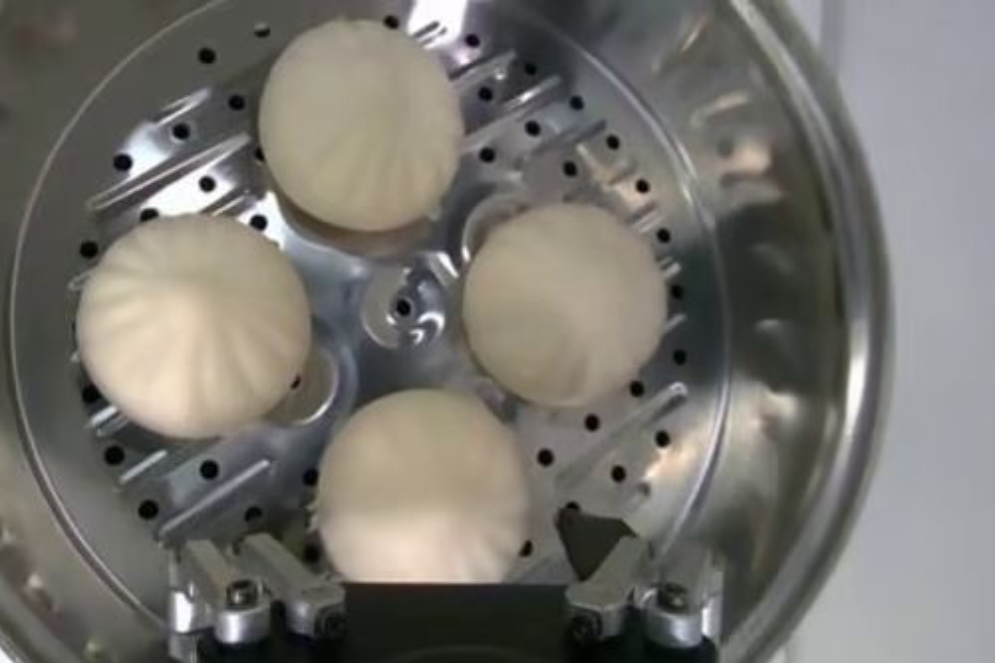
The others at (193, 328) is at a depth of 19.8 cm.
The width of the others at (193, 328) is 7.3 cm.
